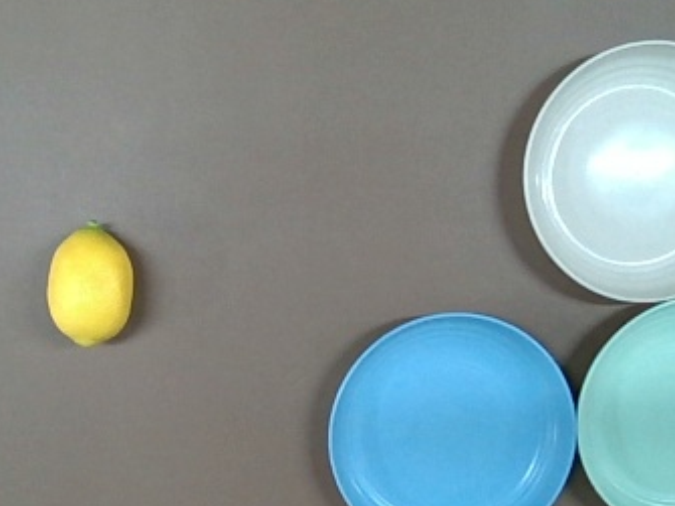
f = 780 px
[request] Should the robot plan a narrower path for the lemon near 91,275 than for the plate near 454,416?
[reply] yes
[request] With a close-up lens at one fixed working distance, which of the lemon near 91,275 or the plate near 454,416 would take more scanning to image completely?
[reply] the plate
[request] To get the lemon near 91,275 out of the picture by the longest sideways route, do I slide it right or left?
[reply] right
